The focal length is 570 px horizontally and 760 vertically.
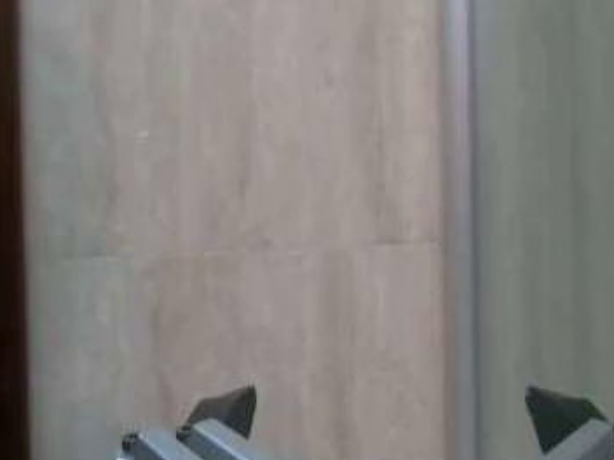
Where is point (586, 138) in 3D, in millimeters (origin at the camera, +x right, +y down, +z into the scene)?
(218, -53, 420)

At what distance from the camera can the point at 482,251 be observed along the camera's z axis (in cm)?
64.1

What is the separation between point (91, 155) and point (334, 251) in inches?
11.19

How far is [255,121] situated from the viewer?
0.666 meters

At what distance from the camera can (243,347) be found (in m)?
0.666

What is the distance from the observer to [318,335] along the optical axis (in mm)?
669

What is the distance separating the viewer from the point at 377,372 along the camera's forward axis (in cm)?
67.2

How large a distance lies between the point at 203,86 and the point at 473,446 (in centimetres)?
44.0

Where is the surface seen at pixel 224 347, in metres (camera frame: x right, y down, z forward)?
(-0.093, 0.101, 0.666)

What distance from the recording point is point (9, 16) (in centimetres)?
63.7

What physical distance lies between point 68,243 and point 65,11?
19.4 cm

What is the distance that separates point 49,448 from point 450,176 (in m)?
0.506

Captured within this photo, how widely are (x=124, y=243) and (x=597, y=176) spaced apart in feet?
1.620

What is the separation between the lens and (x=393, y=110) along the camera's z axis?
0.672 metres

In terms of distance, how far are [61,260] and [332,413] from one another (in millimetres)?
331

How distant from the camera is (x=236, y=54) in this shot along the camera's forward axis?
0.665m

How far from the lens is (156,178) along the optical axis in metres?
0.662

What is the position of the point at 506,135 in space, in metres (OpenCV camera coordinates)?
(0.225, -0.081, 0.618)
